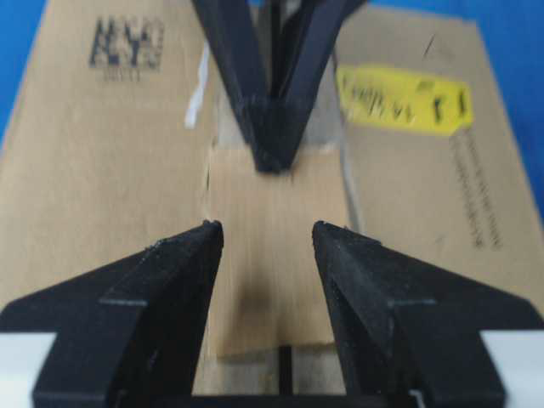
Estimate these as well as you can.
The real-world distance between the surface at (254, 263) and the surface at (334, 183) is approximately 2 inches.
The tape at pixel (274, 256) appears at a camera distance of 7 inches.
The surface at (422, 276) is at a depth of 4 inches.
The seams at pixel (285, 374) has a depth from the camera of 7 inches.
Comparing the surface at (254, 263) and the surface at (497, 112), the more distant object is the surface at (497, 112).
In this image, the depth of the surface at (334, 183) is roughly 8 inches.
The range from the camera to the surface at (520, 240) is 8 inches.
